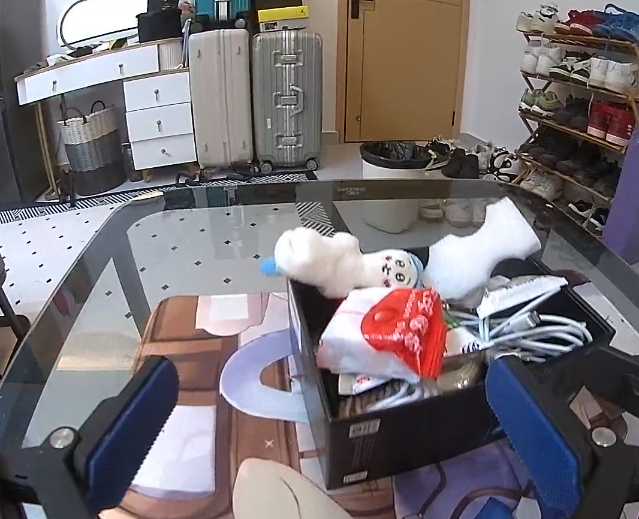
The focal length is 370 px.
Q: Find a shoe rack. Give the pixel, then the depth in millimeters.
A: (581,105), 1249 mm
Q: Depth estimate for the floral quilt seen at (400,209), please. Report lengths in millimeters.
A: I'd need a view that shows the floral quilt, and this one doesn't.
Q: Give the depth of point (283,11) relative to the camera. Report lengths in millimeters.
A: About 1544 mm.
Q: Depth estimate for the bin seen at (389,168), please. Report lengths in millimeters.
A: About 1175 mm.
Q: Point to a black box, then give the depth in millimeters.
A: (395,427), 145 mm
